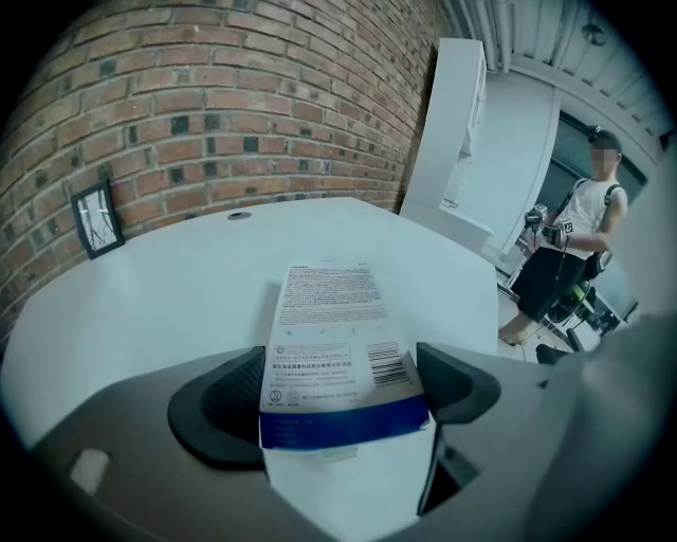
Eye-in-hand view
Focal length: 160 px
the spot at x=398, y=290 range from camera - 22.5 cm
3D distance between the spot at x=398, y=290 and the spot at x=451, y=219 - 90.4 cm
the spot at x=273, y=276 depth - 20.8 cm
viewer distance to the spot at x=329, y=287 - 11.6 cm
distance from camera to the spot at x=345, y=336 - 9.3 cm
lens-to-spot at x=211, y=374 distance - 4.6 cm
